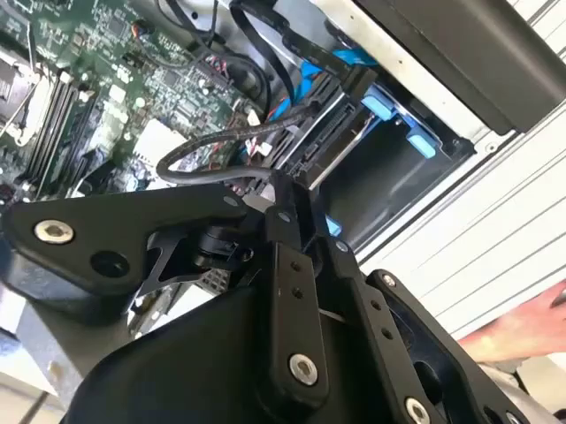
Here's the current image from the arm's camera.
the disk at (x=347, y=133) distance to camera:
19.4 centimeters.
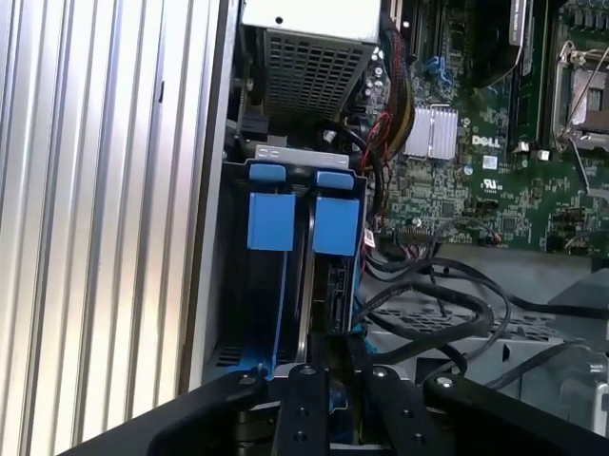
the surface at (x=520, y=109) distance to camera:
32.1 centimeters.
